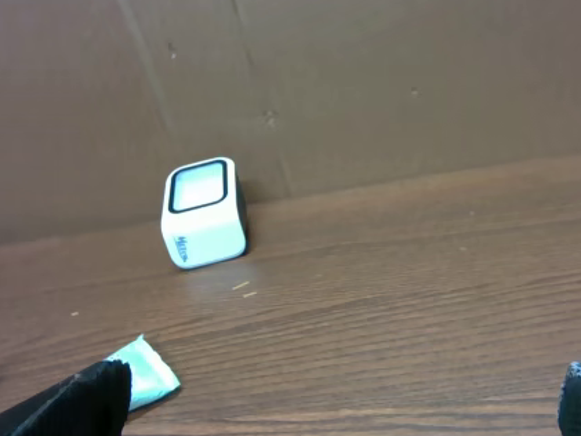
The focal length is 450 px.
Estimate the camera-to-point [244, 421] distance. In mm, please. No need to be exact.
315 millimeters.

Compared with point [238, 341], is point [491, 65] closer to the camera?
No.

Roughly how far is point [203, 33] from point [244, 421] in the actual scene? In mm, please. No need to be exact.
459 millimeters.

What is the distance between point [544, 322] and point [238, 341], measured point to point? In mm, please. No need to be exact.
250 millimeters.

